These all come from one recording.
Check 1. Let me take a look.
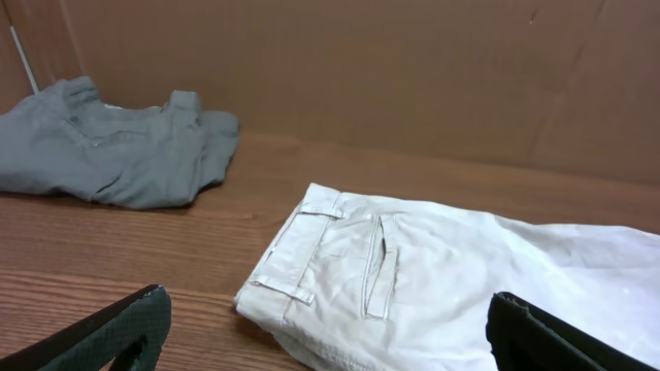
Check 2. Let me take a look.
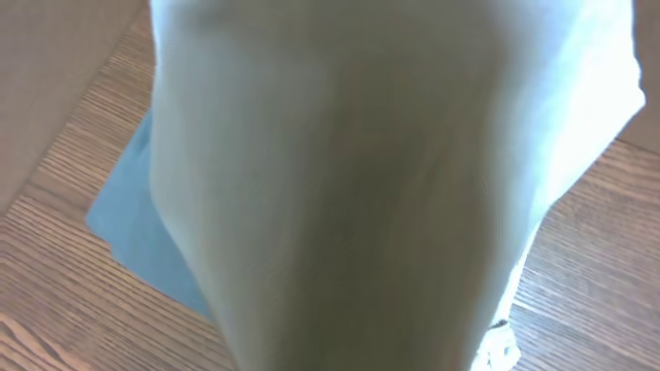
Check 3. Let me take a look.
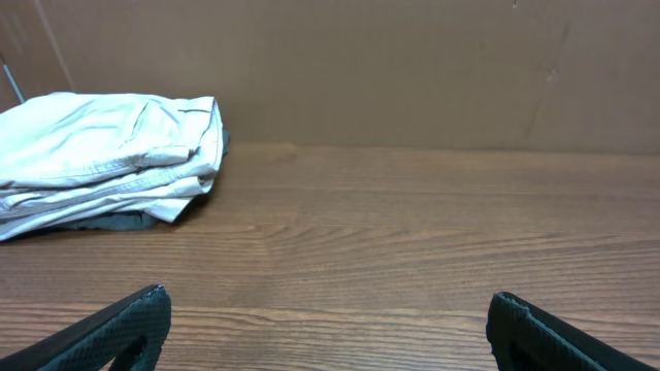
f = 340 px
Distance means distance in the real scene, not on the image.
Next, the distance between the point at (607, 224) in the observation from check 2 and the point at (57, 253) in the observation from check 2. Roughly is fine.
~0.49 m
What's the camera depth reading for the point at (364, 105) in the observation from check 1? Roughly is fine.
Roughly 0.58 m.
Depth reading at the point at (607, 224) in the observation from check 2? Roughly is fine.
Its depth is about 0.27 m.
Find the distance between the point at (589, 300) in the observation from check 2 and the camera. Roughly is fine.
0.26 m, roughly.
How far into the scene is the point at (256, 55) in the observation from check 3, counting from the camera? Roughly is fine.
Its depth is about 0.54 m.
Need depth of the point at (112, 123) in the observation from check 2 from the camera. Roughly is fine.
Estimated at 0.33 m.
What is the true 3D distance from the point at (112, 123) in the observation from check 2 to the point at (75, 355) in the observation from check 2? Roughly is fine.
About 0.22 m.
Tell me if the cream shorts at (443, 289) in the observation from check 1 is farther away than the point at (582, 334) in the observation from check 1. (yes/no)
yes
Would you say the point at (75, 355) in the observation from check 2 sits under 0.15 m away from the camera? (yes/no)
no
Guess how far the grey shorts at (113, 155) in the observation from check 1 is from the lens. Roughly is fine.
0.41 m from the camera.
